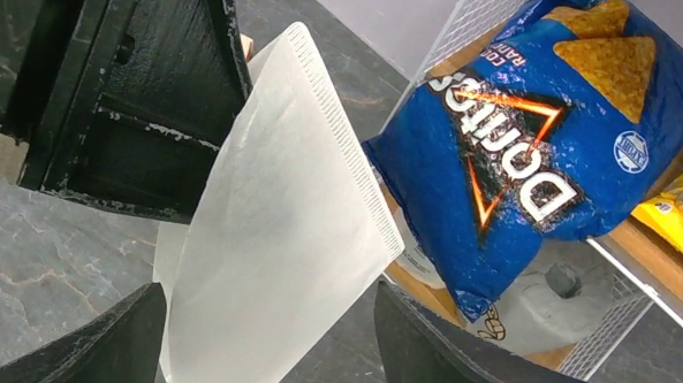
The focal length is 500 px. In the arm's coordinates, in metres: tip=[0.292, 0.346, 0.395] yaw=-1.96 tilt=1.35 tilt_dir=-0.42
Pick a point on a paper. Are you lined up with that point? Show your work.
Paper: pixel (289, 242)
Spot straight below the gripper: (257, 323)
Gap right in the image: about 0.009 m
Gap up in the image: about 0.024 m
Image right, in the arm's axes = (cos(yaw), sin(yaw)) = (cos(-1.96), sin(-1.96)) = (-0.379, -0.925)
Image up, in the arm's axes = (-sin(yaw), cos(yaw)) = (0.925, -0.379)
Move = gap right * image right + gap up * image up = 0.009 * (-0.379, -0.925) + 0.024 * (0.925, -0.379) = (0.019, -0.017) m
Goal = tip + move = (0.292, 0.346) + (0.019, -0.017) = (0.311, 0.329) m
Distance to move = sqrt(0.019^2 + (-0.017)^2) = 0.025 m
Lined up (within 0.02 m)? 0.025 >= 0.02, so no
